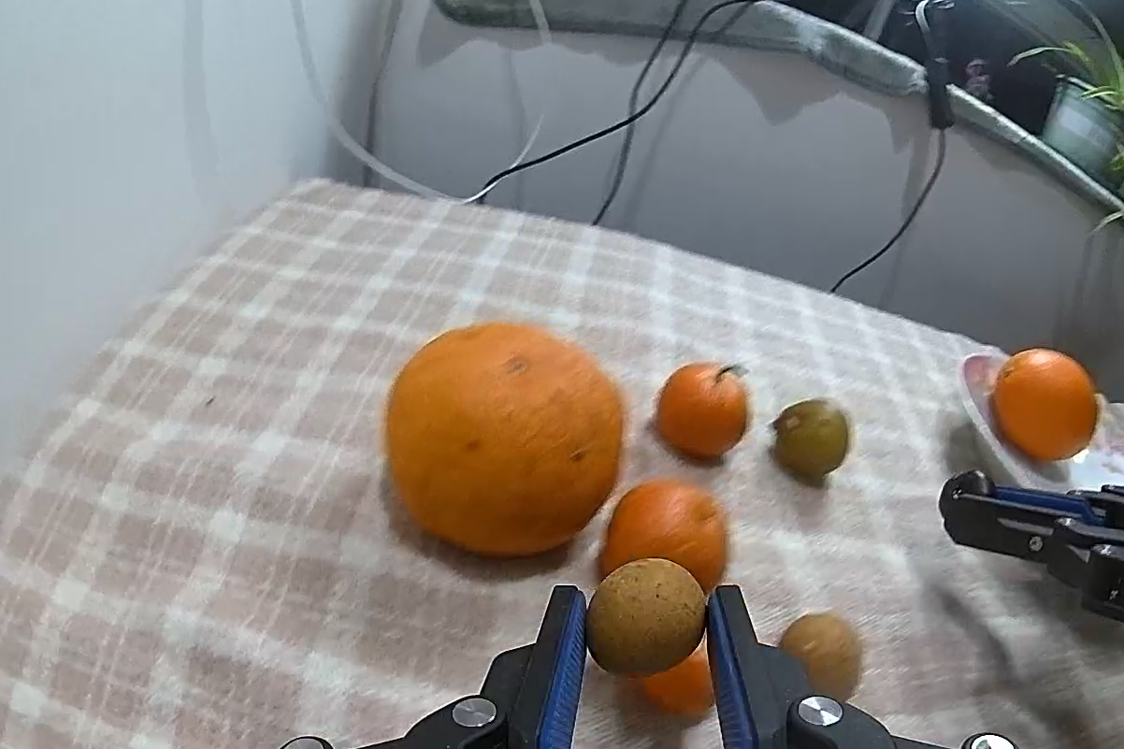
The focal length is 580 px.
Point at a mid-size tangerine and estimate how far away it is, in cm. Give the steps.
Location: (664, 532)
Edges: (607, 524), (729, 540)
Size in pixels = √((729 − 607)² + (540 − 524)²) = 123 px
Actual size ≈ 3.5 cm
Depth = focal length × actual size / size in pixels = 580 × 3.5 / 123 = 16.5 cm
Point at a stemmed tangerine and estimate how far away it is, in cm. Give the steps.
Location: (701, 410)
Edges: (694, 461), (712, 362)
Size in pixels = √((712 − 694)² + (461 − 362)²) = 101 px
Actual size ≈ 3.9 cm
Depth = focal length × actual size / size in pixels = 580 × 3.9 / 101 = 22.4 cm
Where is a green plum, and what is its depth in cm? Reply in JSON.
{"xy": [809, 439], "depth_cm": 22.3}
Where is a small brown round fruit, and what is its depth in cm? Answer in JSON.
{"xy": [645, 616], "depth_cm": 11.1}
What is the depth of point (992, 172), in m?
0.455
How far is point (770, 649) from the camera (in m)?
0.097
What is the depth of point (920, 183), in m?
0.476
